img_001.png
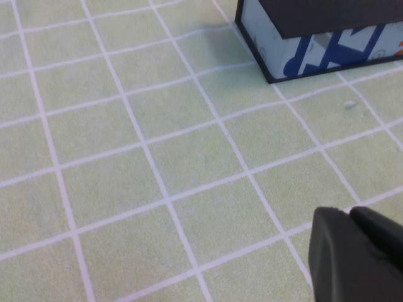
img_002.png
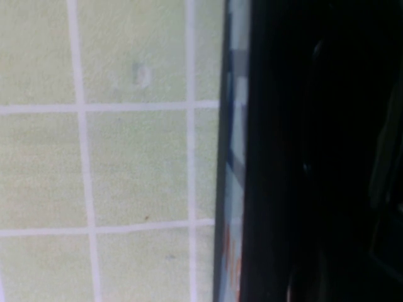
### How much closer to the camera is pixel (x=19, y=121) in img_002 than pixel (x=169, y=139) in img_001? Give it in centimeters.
8.7 centimeters

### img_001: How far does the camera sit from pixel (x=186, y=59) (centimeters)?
26.3 centimeters

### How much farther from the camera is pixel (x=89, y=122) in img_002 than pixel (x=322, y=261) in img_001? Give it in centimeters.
3.8 centimeters

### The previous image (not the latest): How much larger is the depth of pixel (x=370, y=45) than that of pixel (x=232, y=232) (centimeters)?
6.6 centimeters

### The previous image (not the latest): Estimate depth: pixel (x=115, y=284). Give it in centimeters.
17.6 centimeters

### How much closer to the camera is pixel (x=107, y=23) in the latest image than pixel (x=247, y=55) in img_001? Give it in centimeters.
14.0 centimeters

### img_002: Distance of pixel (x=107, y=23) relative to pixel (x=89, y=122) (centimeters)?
3.5 centimeters

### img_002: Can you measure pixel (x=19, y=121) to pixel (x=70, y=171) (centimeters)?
2.5 centimeters

